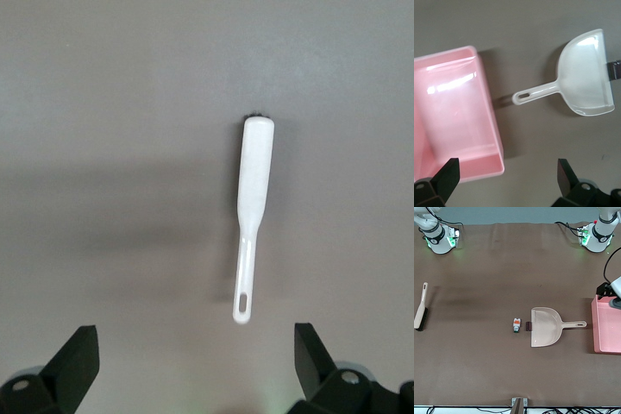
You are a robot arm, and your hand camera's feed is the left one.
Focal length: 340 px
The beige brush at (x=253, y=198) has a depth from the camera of 18 in.
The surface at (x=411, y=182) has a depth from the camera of 19 in.
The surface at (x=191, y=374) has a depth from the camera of 23 in.
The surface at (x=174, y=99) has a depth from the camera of 18 in.
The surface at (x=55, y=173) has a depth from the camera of 20 in.
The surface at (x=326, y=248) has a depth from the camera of 20 in.
